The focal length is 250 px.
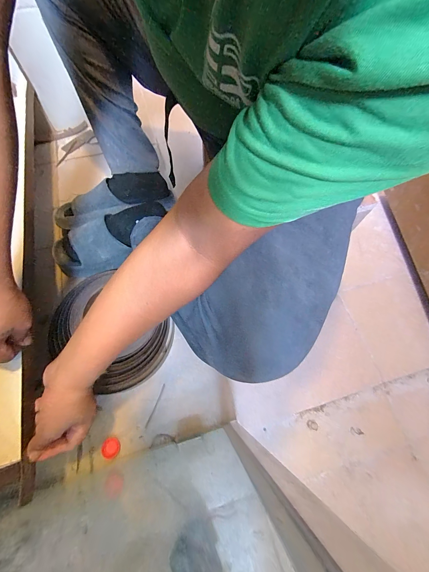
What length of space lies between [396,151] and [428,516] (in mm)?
622

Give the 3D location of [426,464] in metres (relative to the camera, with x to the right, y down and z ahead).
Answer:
(0.383, 0.320, 0.482)

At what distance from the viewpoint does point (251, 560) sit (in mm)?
428

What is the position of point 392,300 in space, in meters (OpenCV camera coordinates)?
(0.413, 0.031, 0.594)

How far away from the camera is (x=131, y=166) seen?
20.88 inches

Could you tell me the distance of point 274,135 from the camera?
146mm

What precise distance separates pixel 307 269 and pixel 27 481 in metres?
0.425

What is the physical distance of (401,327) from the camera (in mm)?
569

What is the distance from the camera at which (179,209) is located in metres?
0.252

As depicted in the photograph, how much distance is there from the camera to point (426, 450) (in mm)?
491

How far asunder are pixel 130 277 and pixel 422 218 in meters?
0.625

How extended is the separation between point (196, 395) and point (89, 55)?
659mm

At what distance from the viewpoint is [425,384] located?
545 mm

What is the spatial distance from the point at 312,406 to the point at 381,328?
248 mm

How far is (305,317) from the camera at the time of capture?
0.808 ft

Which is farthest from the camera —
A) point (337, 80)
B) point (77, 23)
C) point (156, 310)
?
point (77, 23)

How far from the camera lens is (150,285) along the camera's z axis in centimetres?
26.8

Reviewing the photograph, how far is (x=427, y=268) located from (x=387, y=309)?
4.61 inches

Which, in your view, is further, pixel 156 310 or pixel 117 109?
pixel 117 109

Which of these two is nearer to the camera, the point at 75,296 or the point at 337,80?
the point at 337,80

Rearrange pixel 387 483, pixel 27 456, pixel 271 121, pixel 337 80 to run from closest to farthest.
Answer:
pixel 337 80
pixel 271 121
pixel 27 456
pixel 387 483

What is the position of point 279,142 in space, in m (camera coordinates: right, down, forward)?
(0.039, -0.086, 0.145)

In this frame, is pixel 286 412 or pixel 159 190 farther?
pixel 159 190
